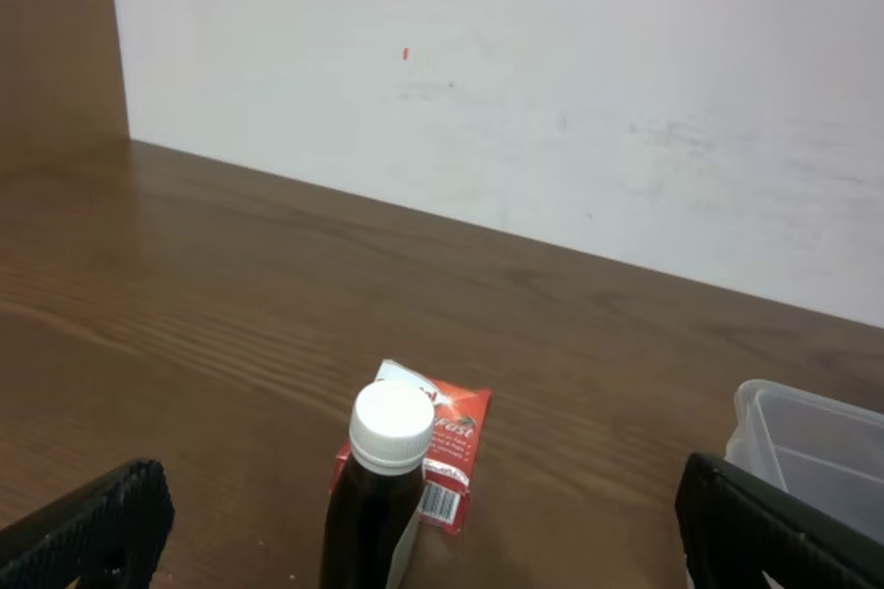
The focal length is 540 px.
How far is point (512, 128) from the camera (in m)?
0.572
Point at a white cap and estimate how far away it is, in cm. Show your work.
Position in the image: (391, 430)
Endpoints: (382, 474), (400, 382)
Span in the image = √((400 − 382)² + (474 − 382)²) = 94 px
Physical span ≈ 3.5 cm
Distance = focal length × physical span ÷ span in the image = 540 × 3.5 ÷ 94 = 20.1 cm
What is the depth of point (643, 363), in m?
0.442
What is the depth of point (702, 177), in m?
0.539
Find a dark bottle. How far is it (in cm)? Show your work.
Position in the image: (371, 513)
Endpoints: (337, 482), (421, 496)
Span in the image = √((421 − 337)² + (496 − 482)²) = 85 px
Physical span ≈ 3.3 cm
Distance = focal length × physical span ÷ span in the image = 540 × 3.3 ÷ 85 = 21.0 cm
